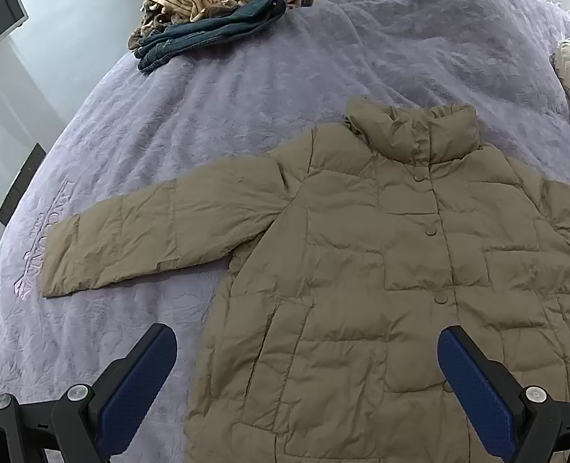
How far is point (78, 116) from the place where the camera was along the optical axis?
653 mm

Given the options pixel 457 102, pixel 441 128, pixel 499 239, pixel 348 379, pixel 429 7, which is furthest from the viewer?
pixel 429 7

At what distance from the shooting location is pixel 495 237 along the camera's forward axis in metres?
0.346

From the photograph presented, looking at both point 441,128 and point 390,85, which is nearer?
point 441,128

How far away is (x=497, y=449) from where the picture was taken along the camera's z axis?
2.20 inches

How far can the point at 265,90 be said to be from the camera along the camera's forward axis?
0.591m

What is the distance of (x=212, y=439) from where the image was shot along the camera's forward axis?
0.267 meters

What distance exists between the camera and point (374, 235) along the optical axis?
0.369m

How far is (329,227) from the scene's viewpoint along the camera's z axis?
14.95 inches

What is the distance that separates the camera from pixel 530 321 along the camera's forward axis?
27.4 centimetres

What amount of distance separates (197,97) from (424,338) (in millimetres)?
620

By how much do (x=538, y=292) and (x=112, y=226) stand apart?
0.622 meters

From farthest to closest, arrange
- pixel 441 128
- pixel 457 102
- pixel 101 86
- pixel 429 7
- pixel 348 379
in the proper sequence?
1. pixel 101 86
2. pixel 429 7
3. pixel 457 102
4. pixel 441 128
5. pixel 348 379

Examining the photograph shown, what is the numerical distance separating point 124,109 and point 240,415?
0.678 m

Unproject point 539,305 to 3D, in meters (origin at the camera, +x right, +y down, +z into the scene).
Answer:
(0.310, 0.090, 0.281)

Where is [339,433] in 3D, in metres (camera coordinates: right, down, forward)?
(0.050, 0.196, 0.255)

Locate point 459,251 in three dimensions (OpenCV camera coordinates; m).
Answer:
(0.216, 0.024, 0.343)

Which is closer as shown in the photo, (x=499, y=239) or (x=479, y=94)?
(x=499, y=239)

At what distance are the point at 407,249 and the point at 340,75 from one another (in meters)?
0.447

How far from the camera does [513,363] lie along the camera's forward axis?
253 mm

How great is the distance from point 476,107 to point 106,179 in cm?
74.0

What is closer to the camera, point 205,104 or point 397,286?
point 397,286

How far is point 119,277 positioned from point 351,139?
0.398 meters
